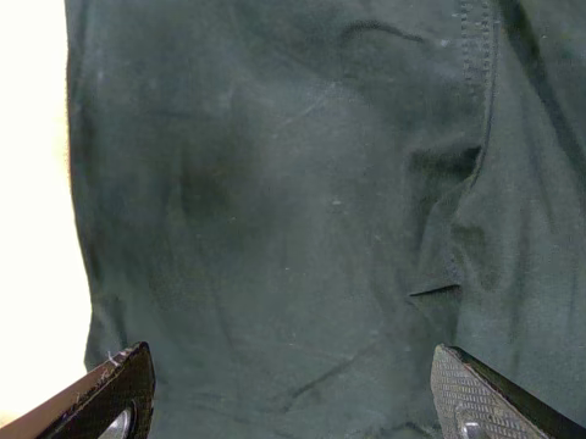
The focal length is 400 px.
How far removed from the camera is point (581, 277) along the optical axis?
17.9cm

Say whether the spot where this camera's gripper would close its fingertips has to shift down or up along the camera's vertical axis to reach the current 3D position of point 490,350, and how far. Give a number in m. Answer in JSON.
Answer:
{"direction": "down", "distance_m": 0.031}

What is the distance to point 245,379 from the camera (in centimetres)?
24.2

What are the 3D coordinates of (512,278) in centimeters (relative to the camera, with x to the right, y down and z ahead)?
(10.6, 2.9, 18.9)

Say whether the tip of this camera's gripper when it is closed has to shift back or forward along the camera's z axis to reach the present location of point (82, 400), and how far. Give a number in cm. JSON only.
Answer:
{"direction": "back", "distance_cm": 3.0}

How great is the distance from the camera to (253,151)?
227 millimetres

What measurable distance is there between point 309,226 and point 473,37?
0.124 metres

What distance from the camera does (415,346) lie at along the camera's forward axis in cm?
20.7

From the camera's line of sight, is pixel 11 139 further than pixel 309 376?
Yes

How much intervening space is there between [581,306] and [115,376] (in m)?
0.199

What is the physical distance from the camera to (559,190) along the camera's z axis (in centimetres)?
17.9

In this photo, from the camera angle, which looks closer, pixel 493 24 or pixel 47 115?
pixel 493 24

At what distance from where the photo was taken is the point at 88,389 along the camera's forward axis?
0.068 meters

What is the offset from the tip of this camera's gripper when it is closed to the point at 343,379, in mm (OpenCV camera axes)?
(27, 55, 126)

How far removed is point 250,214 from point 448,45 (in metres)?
0.135

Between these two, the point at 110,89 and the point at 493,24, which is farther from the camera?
the point at 110,89

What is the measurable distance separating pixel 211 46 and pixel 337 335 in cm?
18.1

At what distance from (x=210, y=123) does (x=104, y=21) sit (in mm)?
102

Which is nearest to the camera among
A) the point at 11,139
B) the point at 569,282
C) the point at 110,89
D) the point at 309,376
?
the point at 569,282

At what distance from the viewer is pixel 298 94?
215 millimetres

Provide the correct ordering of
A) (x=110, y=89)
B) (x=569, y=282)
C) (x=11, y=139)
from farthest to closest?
(x=11, y=139) > (x=110, y=89) > (x=569, y=282)

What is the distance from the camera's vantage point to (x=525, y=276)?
18.7 cm

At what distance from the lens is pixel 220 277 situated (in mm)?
241

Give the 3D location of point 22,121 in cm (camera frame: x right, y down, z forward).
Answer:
(-19.2, -7.0, 28.2)

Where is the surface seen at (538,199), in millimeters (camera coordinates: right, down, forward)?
(116, -9, 182)

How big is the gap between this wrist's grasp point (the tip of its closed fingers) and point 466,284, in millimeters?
132

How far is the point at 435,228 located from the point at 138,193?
0.181 meters
